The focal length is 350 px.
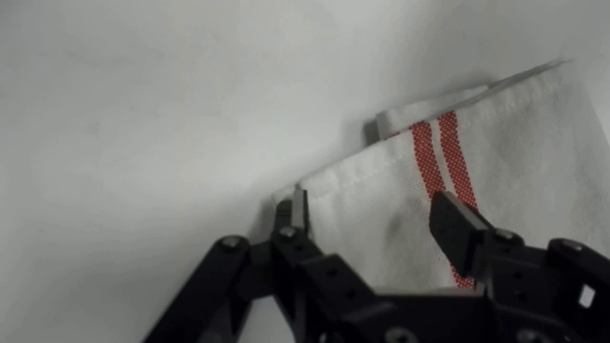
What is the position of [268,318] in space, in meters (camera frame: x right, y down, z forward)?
(-0.019, 0.073, 0.176)

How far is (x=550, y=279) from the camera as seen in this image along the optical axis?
11.3 cm

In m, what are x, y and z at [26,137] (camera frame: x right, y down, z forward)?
(-0.127, -0.016, 0.159)

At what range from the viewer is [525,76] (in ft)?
0.595

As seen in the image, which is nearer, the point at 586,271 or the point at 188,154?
the point at 586,271

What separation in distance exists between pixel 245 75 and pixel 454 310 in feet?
0.478

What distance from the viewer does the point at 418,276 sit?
169 millimetres

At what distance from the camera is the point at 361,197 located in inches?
6.53

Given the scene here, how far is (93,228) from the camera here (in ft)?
0.532

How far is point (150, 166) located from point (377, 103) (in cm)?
12.5

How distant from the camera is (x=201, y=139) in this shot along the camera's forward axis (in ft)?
0.578

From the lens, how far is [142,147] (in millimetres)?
170

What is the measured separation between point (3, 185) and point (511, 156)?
9.44 inches

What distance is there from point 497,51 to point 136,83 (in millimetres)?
214

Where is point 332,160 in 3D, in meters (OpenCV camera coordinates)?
(0.014, -0.007, 0.191)

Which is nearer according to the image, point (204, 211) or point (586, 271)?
point (586, 271)

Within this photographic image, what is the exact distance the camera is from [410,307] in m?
0.091

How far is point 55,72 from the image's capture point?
16.4cm

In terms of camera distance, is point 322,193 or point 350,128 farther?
point 350,128

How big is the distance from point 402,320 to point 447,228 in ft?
0.280

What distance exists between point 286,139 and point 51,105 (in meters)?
0.111
